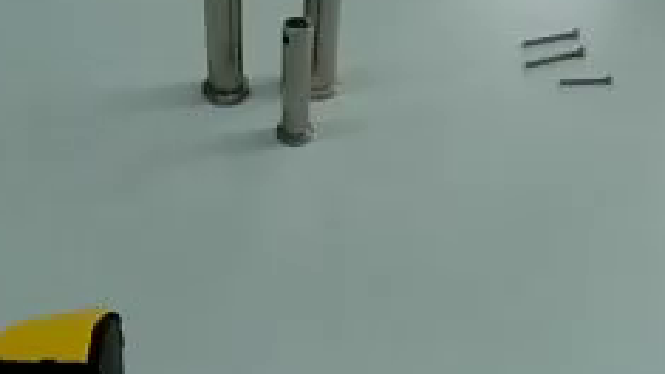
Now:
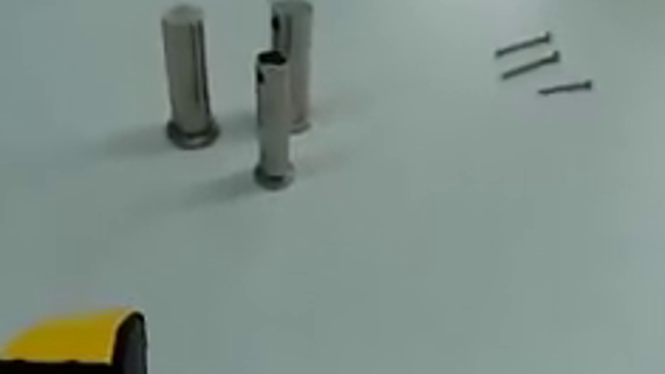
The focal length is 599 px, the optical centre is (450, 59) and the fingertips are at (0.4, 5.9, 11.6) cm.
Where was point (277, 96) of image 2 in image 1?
[300, 59]
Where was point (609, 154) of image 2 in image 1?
[629, 148]
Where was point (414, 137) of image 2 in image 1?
[433, 114]
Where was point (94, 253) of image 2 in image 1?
[115, 207]
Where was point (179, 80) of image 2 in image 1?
[216, 43]
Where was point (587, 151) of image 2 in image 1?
[607, 143]
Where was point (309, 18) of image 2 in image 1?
out of view
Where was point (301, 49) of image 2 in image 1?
[330, 22]
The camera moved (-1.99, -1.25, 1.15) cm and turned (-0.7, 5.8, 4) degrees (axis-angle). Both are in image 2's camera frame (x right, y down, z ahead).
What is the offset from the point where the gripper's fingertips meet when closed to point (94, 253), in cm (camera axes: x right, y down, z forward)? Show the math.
Same point in image 1: (115, 207)
Lens distortion: too large to triangulate
Depth ≈ 19.9 cm
Right of the camera ≈ -14.2 cm
Down from the camera ≈ 7.7 cm
From the fingertips = (right, down, depth) − fingertips = (-14.2, 7.7, 19.9) − (0.4, 5.9, 11.6) = (-14.6, 1.8, 8.3) cm
Is that point where the fingertips would close? no
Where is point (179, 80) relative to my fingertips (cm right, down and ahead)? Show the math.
Same point in image 1: (216, 43)
Lens distortion: too large to triangulate
Depth ≈ 24.5 cm
Right of the camera ≈ -12.0 cm
Down from the camera ≈ 0.9 cm
From the fingertips = (right, down, depth) − fingertips = (-12.0, 0.9, 24.5) − (0.4, 5.9, 11.6) = (-12.4, -5.0, 12.9) cm
Is that point where the fingertips would close? no
